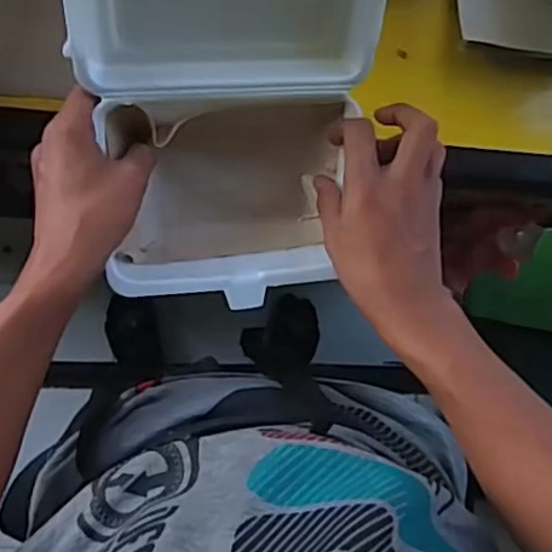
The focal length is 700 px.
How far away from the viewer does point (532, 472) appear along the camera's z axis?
0.39m

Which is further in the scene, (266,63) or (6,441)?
(266,63)

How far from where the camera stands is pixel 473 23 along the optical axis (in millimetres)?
504

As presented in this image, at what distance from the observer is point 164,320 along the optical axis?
129.2 cm

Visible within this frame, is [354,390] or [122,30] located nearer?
[122,30]

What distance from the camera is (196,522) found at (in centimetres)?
32.3

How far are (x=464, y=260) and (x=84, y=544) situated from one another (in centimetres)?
47.4

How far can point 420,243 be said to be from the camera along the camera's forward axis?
0.44 meters

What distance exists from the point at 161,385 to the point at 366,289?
159 mm

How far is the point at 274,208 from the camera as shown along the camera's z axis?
1.706ft

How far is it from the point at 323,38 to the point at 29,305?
0.25 metres

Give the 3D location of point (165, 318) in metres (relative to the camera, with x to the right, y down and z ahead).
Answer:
(-0.202, 0.078, 1.290)

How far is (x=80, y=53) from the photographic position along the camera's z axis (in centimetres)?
42.1

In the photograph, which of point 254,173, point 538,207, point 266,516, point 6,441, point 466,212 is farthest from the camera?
point 466,212

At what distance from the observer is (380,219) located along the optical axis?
0.44 meters

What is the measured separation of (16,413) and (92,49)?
22.1cm

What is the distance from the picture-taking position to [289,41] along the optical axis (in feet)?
1.51

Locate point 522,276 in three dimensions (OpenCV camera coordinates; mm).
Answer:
(396, 1, 1121)

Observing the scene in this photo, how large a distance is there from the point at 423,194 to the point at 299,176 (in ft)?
0.33

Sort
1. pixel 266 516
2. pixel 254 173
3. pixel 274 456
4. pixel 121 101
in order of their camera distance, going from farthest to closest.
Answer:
pixel 254 173
pixel 121 101
pixel 274 456
pixel 266 516

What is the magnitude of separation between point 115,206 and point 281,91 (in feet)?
0.46

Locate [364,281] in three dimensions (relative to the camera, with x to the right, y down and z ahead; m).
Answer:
(0.056, 0.003, 0.443)

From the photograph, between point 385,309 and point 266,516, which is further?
point 385,309
